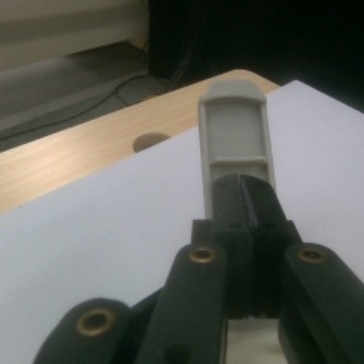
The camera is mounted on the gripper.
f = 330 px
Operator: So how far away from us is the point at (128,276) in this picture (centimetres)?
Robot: approximately 23.7 centimetres
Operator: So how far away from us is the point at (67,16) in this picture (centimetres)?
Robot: approximately 132.5 centimetres
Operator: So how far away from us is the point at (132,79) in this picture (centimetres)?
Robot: approximately 174.7 centimetres
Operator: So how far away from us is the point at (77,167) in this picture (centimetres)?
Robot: approximately 34.3 centimetres
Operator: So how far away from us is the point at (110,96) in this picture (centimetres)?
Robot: approximately 162.2 centimetres
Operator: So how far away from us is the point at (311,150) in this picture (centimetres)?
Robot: approximately 35.3 centimetres
